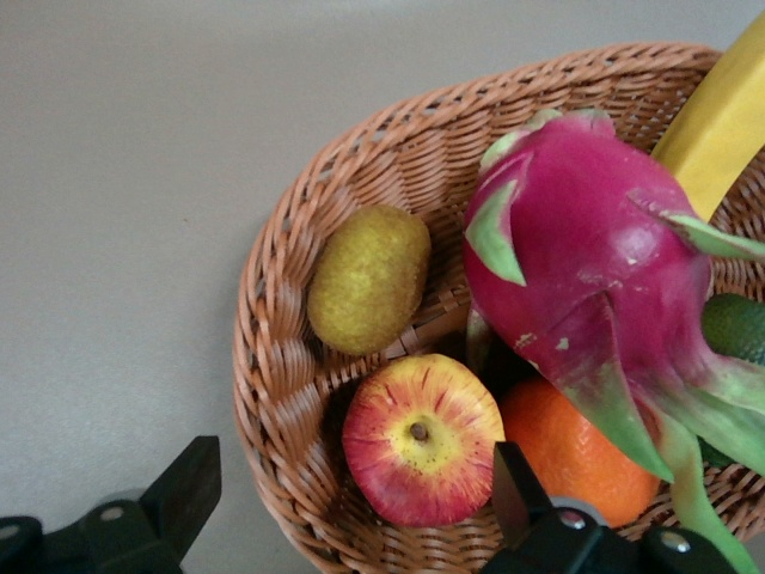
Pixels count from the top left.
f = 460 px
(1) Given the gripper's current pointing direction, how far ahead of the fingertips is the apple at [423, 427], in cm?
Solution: 2.2 cm.
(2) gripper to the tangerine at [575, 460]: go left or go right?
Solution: Right.
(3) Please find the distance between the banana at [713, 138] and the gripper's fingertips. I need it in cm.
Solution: 22.6 cm.
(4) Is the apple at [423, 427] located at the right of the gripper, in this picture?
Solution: Yes.
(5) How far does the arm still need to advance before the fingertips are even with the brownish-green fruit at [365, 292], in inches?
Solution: 1.2 in.
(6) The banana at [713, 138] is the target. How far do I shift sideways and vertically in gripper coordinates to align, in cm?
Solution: Right: 16.9 cm, up: 13.2 cm.
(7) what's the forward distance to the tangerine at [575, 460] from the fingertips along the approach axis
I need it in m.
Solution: 0.027 m.
